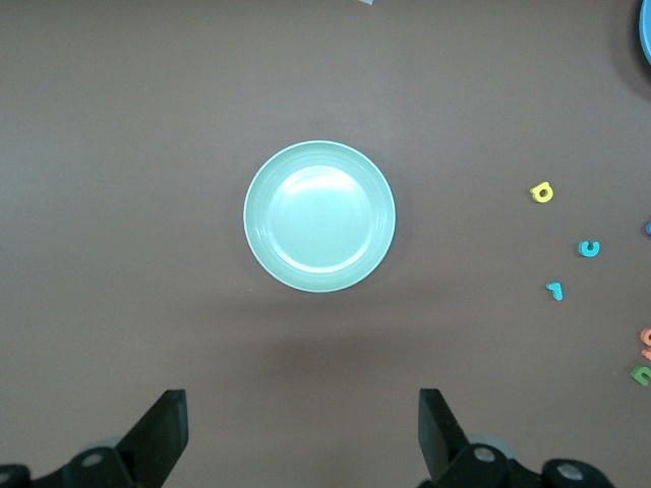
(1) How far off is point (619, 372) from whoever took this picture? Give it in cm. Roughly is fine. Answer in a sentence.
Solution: The camera sees point (619, 372) at a depth of 56 centimeters.
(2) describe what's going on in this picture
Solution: a plain grey-brown surface is seen from above, with a shiny light green plate near the middle. small colourful letter-like pieces are scattered along the right side, and part of a blue object peeks in at the top right corner. two dark gripper fingers reach in from the bottom edge.
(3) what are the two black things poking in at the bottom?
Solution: gripper fingers
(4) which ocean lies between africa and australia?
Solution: the indian ocean
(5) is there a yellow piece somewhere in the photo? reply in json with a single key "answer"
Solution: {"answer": "yes"}
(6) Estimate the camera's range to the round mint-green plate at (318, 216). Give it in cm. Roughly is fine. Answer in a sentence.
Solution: The picture puts the round mint-green plate at (318, 216) at a depth of 53 centimeters.
